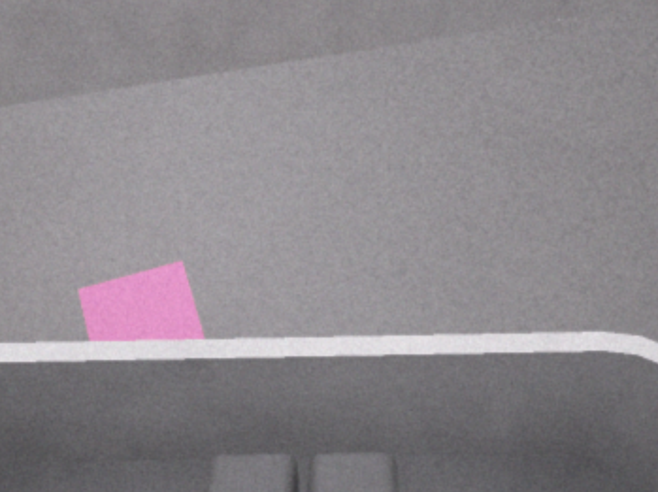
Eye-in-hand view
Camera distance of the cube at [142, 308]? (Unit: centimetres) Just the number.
32.2
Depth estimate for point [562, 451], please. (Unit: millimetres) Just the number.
321
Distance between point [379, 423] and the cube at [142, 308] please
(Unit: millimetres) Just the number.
81
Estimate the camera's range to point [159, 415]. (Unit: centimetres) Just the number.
29.8
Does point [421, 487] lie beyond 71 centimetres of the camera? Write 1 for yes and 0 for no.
0
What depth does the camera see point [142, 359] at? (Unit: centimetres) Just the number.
27.0
